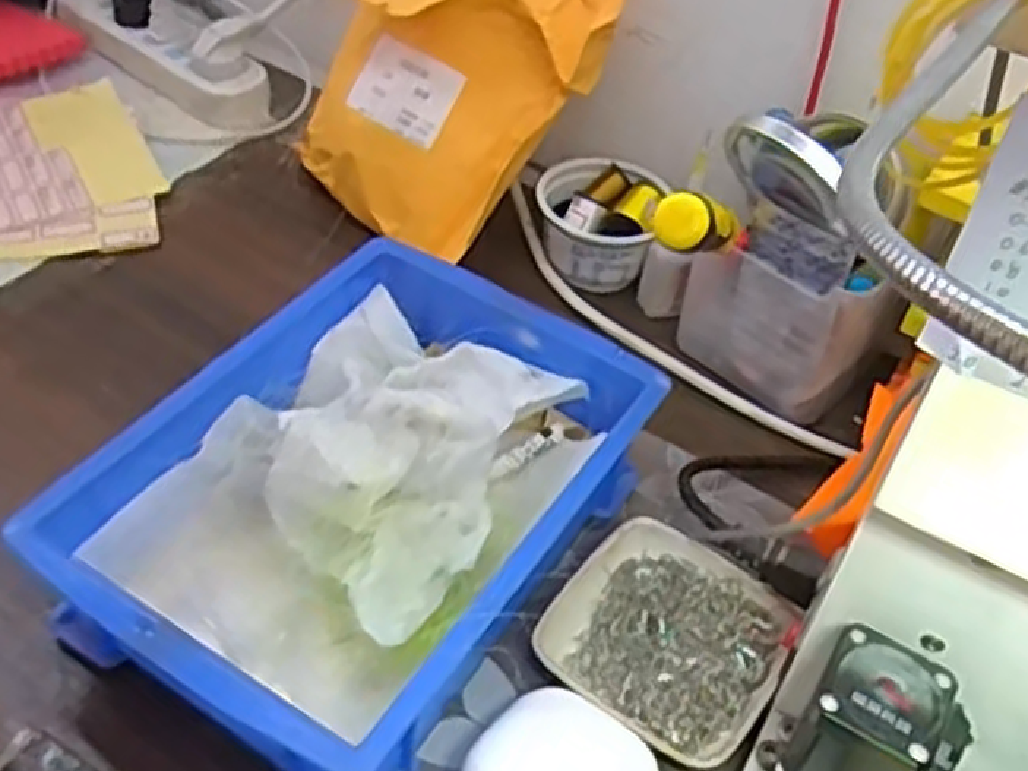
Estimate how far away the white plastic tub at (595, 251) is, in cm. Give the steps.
Endpoints: (602, 157), (602, 294)
Physical span ≈ 8.5 cm
Span in pixels = 294 − 157 = 137 px
Focal length ≈ 1080 px
Distance from the camera = focal length × physical span / span in pixels = 1080 × 8.5 / 137 = 67.0 cm
